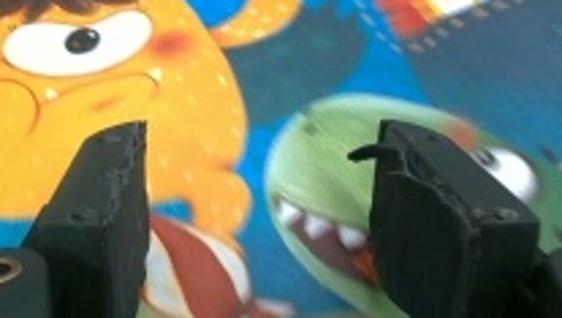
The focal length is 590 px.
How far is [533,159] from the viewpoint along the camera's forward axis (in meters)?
0.125

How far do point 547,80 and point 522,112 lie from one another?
0.038 ft

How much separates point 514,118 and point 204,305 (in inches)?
2.98

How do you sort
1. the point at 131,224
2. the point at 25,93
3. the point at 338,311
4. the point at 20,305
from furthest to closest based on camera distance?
the point at 25,93
the point at 338,311
the point at 131,224
the point at 20,305

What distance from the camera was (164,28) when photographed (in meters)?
0.139

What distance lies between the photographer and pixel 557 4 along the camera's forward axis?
0.148m

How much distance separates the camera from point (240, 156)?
122 mm

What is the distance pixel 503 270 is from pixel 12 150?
0.097m

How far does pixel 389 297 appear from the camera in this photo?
10.9 centimetres

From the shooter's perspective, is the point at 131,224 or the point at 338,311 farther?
the point at 338,311

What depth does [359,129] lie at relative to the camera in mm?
127

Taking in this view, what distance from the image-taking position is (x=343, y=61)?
13.6 cm

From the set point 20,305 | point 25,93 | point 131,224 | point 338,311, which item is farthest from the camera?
point 25,93

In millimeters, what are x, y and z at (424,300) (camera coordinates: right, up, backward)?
(19, -19, -82)

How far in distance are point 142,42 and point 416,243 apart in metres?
0.084

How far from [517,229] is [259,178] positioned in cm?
5.8

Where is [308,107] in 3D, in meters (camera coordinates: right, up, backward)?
(0.006, 0.011, -0.129)

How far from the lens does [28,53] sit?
13.4 cm

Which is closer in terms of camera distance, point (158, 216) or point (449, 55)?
point (158, 216)

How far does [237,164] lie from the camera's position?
0.121m

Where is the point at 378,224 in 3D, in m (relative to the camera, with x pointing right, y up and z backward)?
(0.017, -0.011, -0.105)

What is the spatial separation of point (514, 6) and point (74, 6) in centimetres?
10.8

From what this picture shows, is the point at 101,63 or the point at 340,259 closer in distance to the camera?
the point at 340,259
